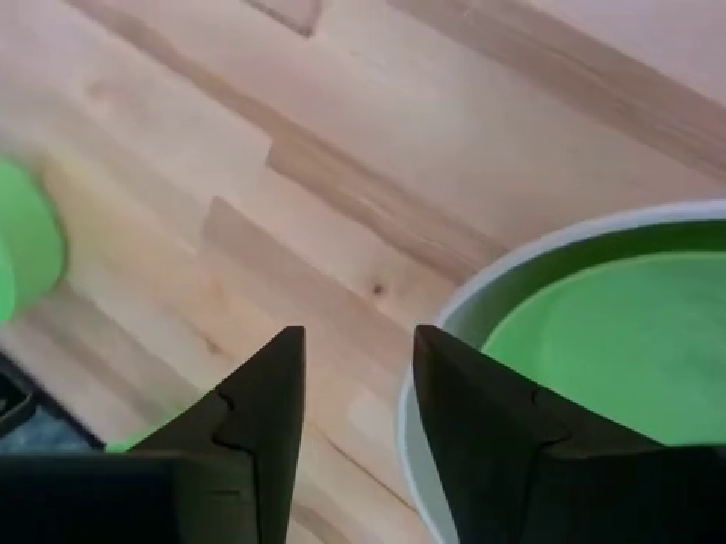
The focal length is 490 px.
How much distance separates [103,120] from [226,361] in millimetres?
150

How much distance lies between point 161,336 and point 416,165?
0.202m

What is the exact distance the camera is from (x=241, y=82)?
209 mm

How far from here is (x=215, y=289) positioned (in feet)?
0.872

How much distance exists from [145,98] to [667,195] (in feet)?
0.732

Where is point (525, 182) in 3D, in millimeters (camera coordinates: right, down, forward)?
(57, -32, 179)

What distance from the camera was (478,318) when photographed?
5.51 inches

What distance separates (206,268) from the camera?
263 mm

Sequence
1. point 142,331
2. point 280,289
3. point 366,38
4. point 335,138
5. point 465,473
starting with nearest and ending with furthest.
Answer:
point 465,473, point 366,38, point 335,138, point 280,289, point 142,331

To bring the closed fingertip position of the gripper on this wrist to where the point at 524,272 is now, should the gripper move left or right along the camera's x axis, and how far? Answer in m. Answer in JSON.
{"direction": "right", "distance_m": 0.038}

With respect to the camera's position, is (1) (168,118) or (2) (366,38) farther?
(1) (168,118)

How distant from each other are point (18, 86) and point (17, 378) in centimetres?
25.4

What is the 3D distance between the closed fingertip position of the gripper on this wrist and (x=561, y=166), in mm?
105

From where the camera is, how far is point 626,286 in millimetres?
173

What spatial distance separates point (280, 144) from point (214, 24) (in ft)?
0.187

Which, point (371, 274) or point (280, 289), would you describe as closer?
point (371, 274)

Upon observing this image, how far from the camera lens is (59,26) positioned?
23.9 centimetres

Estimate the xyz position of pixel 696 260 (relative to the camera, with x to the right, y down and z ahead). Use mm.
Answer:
(103, -4, 162)

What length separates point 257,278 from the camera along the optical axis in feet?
0.819

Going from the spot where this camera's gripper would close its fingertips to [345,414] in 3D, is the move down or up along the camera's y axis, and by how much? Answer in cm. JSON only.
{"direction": "down", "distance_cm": 5.8}

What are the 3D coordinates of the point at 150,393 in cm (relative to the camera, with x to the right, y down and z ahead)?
(-14.9, 8.5, 33.4)

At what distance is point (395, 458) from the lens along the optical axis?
0.850ft

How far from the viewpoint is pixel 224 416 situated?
65mm

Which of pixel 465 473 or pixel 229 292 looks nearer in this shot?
pixel 465 473

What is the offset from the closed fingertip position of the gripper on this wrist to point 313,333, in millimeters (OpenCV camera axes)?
(-26, 13, 139)

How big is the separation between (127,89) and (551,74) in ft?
0.637

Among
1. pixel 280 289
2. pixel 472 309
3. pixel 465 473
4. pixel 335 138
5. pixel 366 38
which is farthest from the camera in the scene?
pixel 280 289
